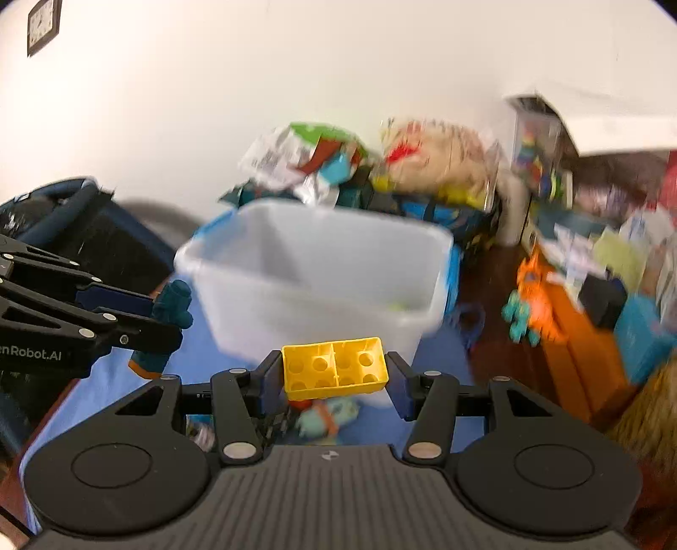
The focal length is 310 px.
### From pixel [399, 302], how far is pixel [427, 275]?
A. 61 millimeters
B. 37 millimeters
A. 61 millimeters

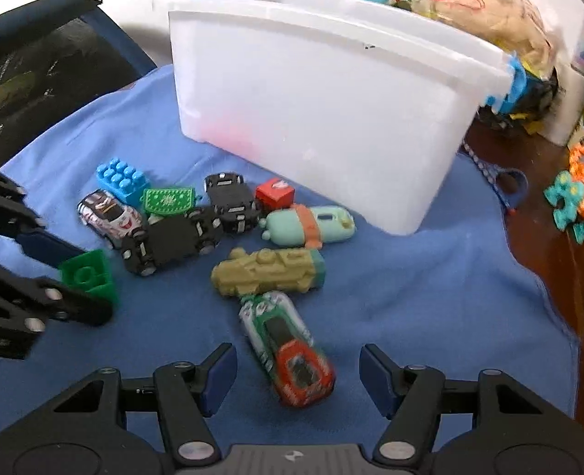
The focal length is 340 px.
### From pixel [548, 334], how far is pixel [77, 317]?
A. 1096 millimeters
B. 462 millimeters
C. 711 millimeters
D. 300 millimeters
D. 300 millimeters

